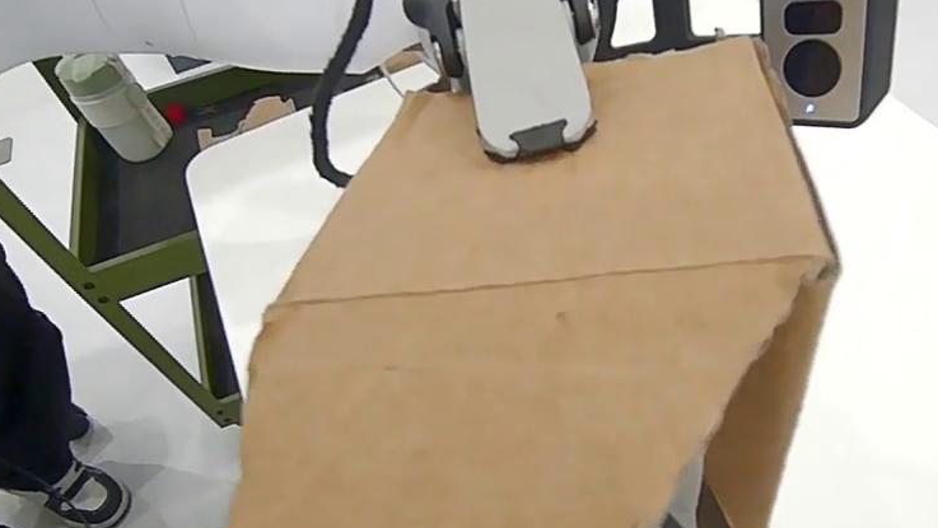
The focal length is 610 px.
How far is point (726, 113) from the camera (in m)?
0.11
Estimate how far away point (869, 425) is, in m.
0.38
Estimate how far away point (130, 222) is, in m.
0.73
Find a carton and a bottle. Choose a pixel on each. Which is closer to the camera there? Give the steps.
Carton: at (523, 354), depth ≈ 7.2 cm
Bottle: at (120, 104), depth ≈ 73.2 cm
Compare the depths: 7.2 < 73.2
Answer: carton
